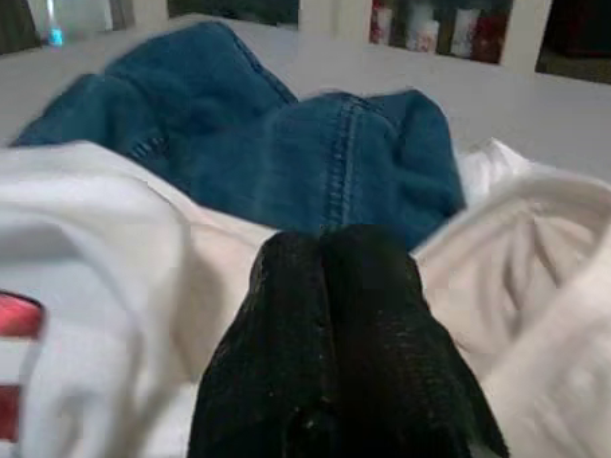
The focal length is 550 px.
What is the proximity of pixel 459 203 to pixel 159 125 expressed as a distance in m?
0.184

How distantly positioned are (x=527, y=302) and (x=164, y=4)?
37.13 inches

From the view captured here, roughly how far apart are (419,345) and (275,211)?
16.9cm

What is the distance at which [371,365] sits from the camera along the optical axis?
0.212ft

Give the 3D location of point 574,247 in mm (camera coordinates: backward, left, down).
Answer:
(-161, -77, 5)

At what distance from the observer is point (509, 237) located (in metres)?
0.177

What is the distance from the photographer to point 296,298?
7.1 cm

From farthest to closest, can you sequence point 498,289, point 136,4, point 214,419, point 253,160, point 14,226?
point 136,4, point 253,160, point 498,289, point 14,226, point 214,419

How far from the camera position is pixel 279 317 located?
0.068 meters

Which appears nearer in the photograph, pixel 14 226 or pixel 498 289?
pixel 14 226

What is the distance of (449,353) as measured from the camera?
0.066m

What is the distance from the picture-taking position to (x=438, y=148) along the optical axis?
10.98 inches

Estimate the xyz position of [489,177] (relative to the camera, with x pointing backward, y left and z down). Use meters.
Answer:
(-0.283, -0.094, -0.026)

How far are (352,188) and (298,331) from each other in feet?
0.584

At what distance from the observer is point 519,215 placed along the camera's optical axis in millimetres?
180

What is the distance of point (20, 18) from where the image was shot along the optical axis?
1174 mm

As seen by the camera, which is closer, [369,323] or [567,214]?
[369,323]
